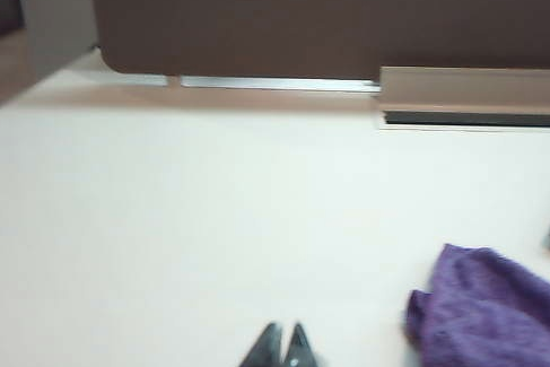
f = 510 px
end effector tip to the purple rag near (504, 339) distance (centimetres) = 24.5
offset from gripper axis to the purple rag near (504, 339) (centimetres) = 10.6 right, 16.9 down
